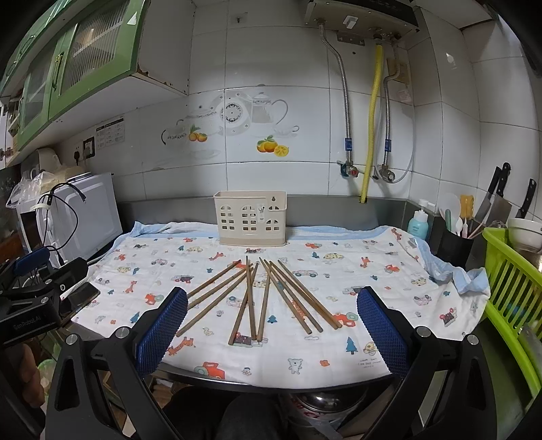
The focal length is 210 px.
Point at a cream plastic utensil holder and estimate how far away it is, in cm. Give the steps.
Position in the image: (249, 217)
Edge pixels: (217, 218), (285, 218)
Size in the image = 285 - 217 = 68 px
Actual size ≈ 18.8 cm
Depth = focal length × actual size / size in the image = 210 × 18.8 / 68 = 58.1 cm
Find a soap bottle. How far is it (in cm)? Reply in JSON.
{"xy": [418, 226], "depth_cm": 50.8}
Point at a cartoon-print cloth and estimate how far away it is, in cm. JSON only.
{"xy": [144, 266], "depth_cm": 47.7}
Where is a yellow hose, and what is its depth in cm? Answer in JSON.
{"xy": [377, 77], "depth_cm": 42.5}
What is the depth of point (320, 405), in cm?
43.7
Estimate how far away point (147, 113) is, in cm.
56.2
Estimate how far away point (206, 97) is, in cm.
55.2
